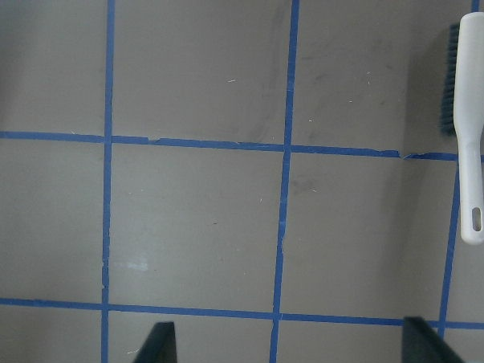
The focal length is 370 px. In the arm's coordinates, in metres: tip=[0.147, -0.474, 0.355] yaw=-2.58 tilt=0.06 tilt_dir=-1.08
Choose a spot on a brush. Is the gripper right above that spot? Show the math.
Brush: pixel (469, 47)
Spot straight below the gripper: (268, 225)
Offset right in the image ≈ 0.241 m
Offset up in the image ≈ 0.214 m
Image right, in the arm's axes = (cos(yaw), sin(yaw)) = (cos(-2.58), sin(-2.58)) = (-0.846, -0.533)
Image up, in the arm's axes = (-sin(yaw), cos(yaw)) = (0.533, -0.846)
Move = offset right · image right + offset up · image up = 0.241 · (-0.846, -0.533) + 0.214 · (0.533, -0.846) = (-0.090, -0.309) m
New position = tip + move = (0.147, -0.474) + (-0.090, -0.309) = (0.057, -0.783) m
Length of the move = √((-0.090)² + (-0.309)²) = 0.322 m
Lined up (within 0.02 m)? 0.322 ≥ 0.02, so no
